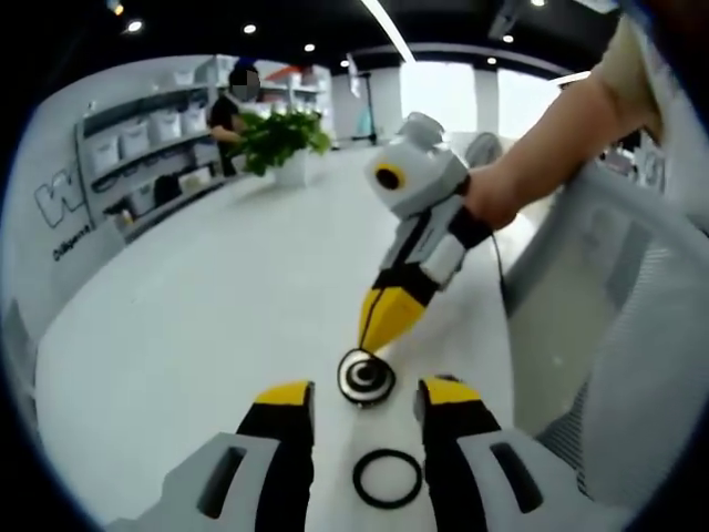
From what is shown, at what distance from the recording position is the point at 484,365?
17.9 centimetres

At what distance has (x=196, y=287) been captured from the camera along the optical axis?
31.4 centimetres

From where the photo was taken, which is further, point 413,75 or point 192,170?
point 413,75

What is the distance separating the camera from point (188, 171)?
1917 millimetres

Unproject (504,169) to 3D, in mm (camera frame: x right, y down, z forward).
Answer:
(141, -104, 188)

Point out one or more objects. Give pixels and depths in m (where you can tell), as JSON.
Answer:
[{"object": "small metal wheel", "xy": [366, 378], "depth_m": 0.165}, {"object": "loose black rubber ring", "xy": [388, 480]}]

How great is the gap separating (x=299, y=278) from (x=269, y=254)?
4.06 inches

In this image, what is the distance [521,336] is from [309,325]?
23.4cm

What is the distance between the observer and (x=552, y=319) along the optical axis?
0.18 metres

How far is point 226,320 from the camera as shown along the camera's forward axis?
0.25 metres

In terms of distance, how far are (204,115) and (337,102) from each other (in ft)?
11.16

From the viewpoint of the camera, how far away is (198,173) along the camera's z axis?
1.82 m

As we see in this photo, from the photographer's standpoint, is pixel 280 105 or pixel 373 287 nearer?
pixel 373 287

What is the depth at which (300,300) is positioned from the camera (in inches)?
10.74

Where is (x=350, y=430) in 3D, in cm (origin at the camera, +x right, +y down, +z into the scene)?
(-0.9, 11.7, 14.7)

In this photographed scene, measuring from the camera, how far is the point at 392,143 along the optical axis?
0.559 feet

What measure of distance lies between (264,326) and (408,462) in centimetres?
19.8

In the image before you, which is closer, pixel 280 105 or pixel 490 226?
pixel 490 226
